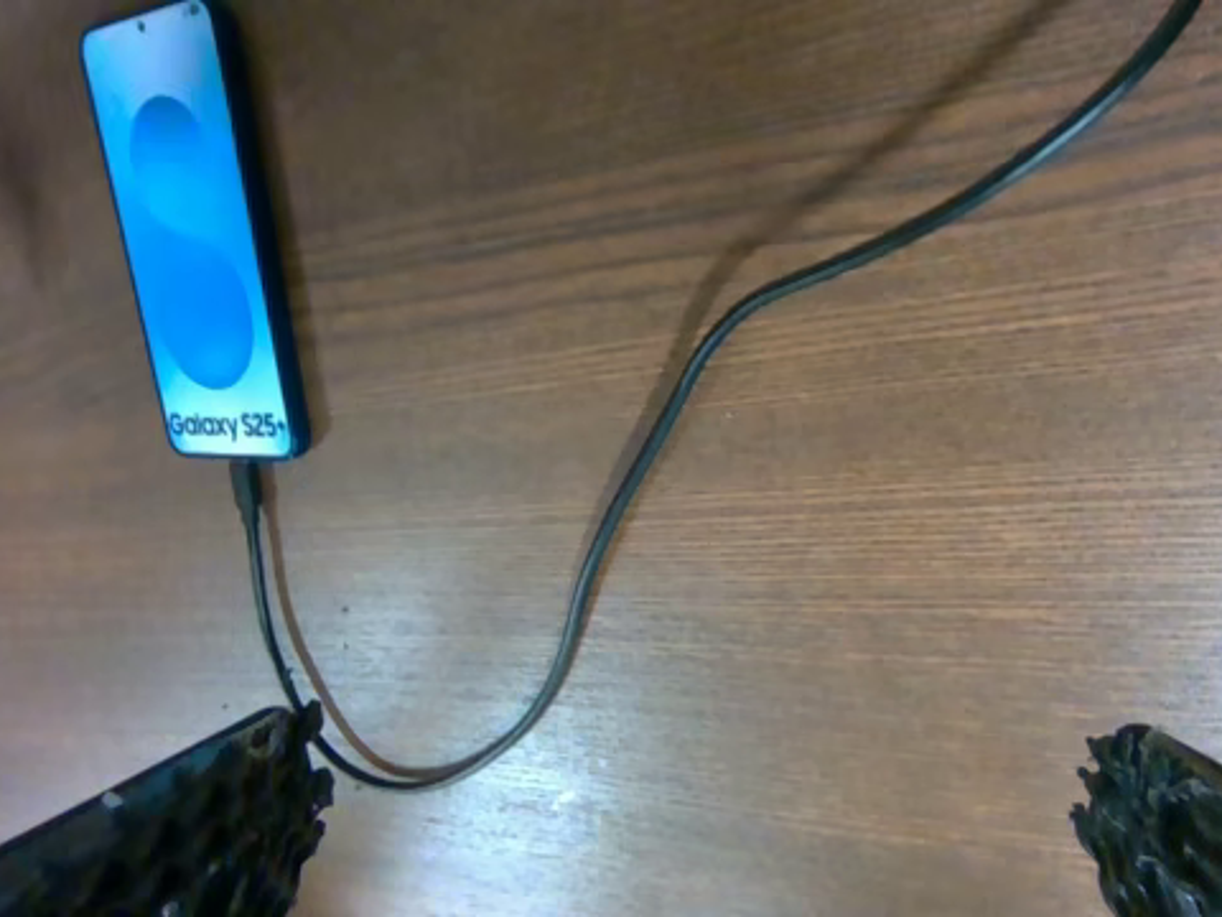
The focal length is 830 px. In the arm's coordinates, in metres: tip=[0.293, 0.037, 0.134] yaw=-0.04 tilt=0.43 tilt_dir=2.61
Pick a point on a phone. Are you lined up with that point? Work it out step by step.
Phone: at (164, 54)
Going straight down, the gripper lands at: (915, 474)
Gap right in the image ≈ -0.263 m
Gap up in the image ≈ 0.127 m
Image right, in the arm's axes = (cos(yaw), sin(yaw)) = (cos(-0.04), sin(-0.04)) = (0.999, -0.040)
Image up, in the arm's axes = (-sin(yaw), cos(yaw)) = (0.040, 0.999)
Move = gap right × image right + gap up × image up = -0.263 × (0.999, -0.040) + 0.127 × (0.040, 0.999) = (-0.258, 0.137) m
New position = tip + move = (0.293, 0.037) + (-0.258, 0.137) = (0.035, 0.174) m
Distance to move = √((-0.258)² + 0.137²) = 0.292 m
Lined up (within 0.02 m)? 0.292 ≥ 0.02, so no
